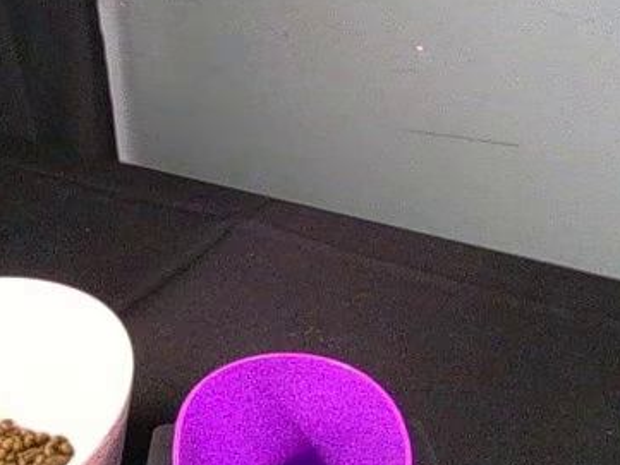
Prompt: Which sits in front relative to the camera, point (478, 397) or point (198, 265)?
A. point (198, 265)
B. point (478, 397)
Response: B.

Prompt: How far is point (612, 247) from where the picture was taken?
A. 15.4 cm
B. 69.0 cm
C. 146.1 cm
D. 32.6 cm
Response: B.

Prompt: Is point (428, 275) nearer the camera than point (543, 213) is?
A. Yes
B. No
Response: A.

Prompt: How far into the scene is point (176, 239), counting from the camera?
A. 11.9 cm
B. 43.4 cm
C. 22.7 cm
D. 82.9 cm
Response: B.

